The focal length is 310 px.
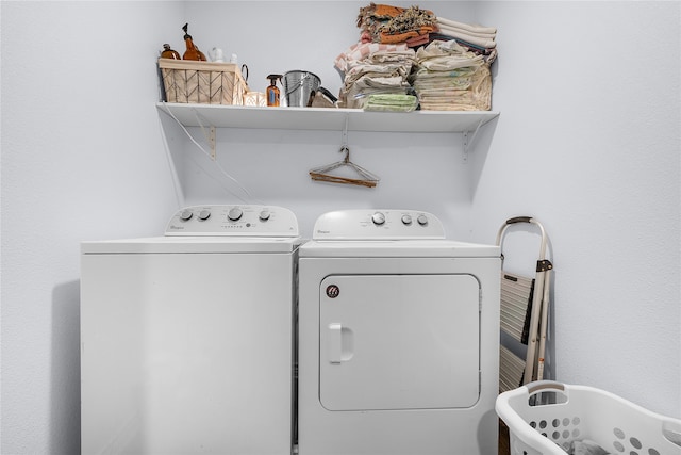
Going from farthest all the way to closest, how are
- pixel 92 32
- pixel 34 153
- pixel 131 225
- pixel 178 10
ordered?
pixel 178 10 → pixel 131 225 → pixel 92 32 → pixel 34 153

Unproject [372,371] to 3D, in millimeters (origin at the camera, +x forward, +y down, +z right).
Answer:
(1023, 476, 107)

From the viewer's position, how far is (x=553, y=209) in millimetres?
1227

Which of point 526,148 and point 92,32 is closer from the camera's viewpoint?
point 92,32

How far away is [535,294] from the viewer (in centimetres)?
120

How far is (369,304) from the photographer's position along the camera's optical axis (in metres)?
1.02

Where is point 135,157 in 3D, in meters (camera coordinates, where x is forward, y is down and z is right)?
(1.40, -0.32, -0.93)

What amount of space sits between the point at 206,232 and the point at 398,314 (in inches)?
41.1

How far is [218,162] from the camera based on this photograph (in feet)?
6.27

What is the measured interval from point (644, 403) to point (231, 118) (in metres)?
2.03

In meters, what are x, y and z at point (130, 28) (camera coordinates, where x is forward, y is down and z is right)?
(1.33, -0.86, -0.90)

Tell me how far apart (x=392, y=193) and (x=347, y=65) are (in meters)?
0.78

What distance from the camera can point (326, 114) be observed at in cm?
166

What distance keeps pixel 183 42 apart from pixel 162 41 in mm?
242

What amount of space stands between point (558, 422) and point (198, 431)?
117 centimetres

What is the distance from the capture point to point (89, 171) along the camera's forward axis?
3.66ft

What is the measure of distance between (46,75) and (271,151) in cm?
109

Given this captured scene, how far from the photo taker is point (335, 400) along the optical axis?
1023mm

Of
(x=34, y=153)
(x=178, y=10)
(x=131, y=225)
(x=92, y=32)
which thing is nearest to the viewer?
(x=34, y=153)

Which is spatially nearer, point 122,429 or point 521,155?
point 122,429

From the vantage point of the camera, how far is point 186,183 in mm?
1921

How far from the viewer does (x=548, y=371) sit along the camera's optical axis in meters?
1.26

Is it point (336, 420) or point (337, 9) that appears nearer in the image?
point (336, 420)
